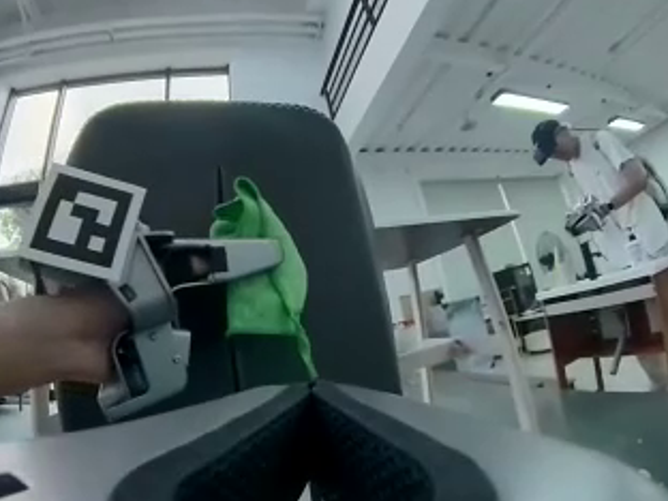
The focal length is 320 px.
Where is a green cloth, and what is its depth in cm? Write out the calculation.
Location: (268, 300)
Endpoints: (228, 286), (304, 273)
Span in the image = sqrt((304 - 228)**2 + (286 - 273)**2) = 77 px
Actual span ~ 7.0 cm
Distance from the camera = focal length * actual span / span in the image = 320 * 7.0 / 77 = 29.1 cm
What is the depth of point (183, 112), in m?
0.334
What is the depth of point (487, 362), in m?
3.171
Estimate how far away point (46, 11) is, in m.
3.514
